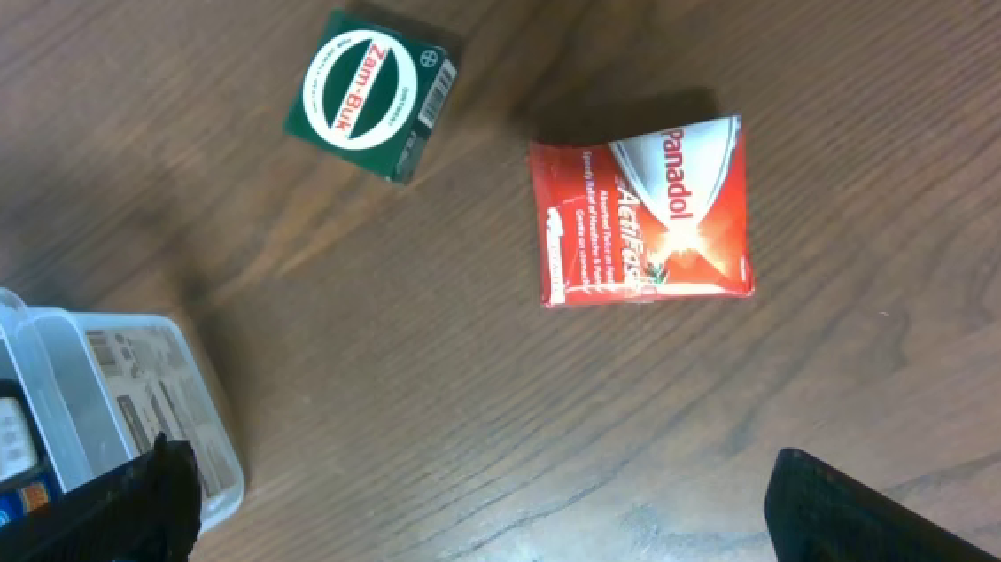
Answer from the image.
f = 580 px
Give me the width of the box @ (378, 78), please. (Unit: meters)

about 0.064 m

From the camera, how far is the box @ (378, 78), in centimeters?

about 26.0 cm

